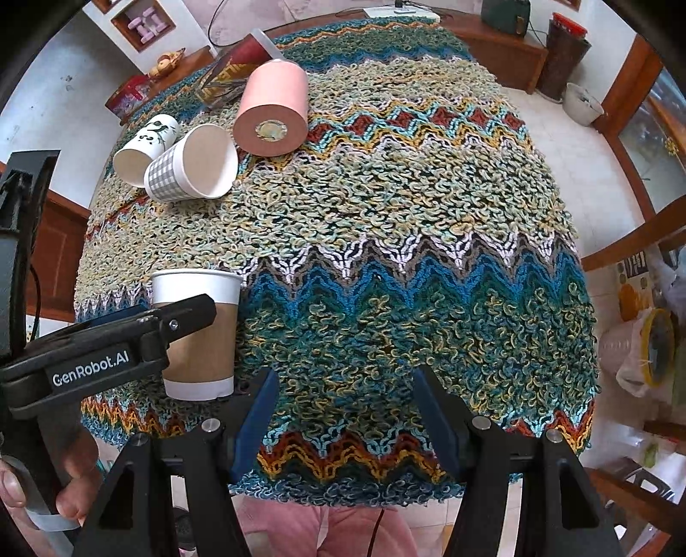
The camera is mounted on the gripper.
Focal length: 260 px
* **estimated depth of the point at (148, 275):** 22.4 cm.
* **the point at (221, 500) vs the point at (411, 81) nearer:** The point at (221, 500).
* **depth at the point at (164, 347):** 9.9 cm.
* **the point at (306, 238) → the point at (411, 81) length:** 21.7 cm.
* **viewer distance to the point at (464, 410):** 8.2 cm.
* **distance camera to the point at (335, 91):** 21.9 cm.
* **estimated depth of the point at (306, 238):** 19.4 cm.
